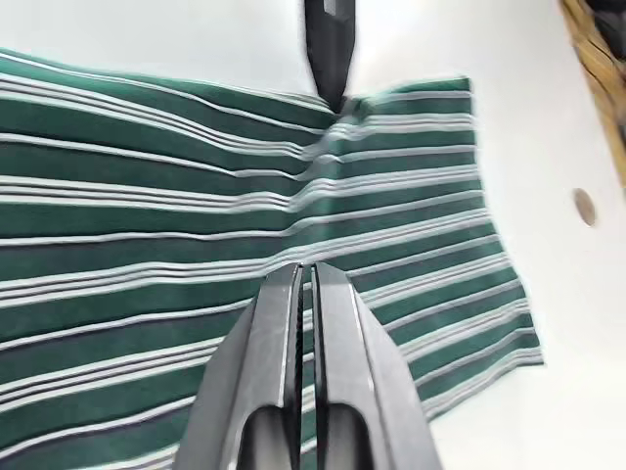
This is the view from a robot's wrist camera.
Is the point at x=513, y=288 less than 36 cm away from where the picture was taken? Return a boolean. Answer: true
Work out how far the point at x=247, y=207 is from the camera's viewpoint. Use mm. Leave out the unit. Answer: 162
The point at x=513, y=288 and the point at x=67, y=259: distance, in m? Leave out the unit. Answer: 0.284
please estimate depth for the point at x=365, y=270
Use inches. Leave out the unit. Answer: 7.2
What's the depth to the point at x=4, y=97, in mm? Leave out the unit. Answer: 118
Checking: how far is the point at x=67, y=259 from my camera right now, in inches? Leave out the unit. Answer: 5.0
